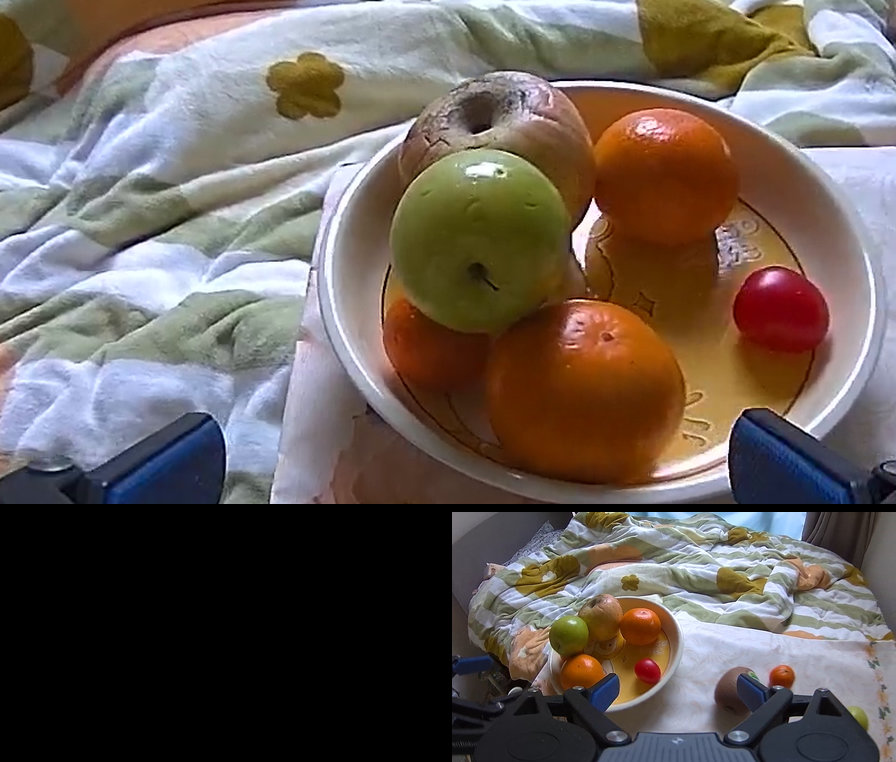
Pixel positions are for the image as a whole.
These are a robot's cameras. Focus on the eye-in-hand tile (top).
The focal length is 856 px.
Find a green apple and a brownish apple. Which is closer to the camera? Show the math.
Green apple: pixel (480, 238), depth ≈ 23.1 cm
Brownish apple: pixel (503, 119), depth ≈ 28.9 cm
Comparison: 23.1 < 28.9
Answer: green apple
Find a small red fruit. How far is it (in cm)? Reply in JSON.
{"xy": [781, 305], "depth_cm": 27.3}
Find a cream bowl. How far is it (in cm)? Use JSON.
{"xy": [859, 345], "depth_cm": 25.4}
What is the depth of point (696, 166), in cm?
30.1
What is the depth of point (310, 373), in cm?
28.3
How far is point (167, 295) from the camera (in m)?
0.570
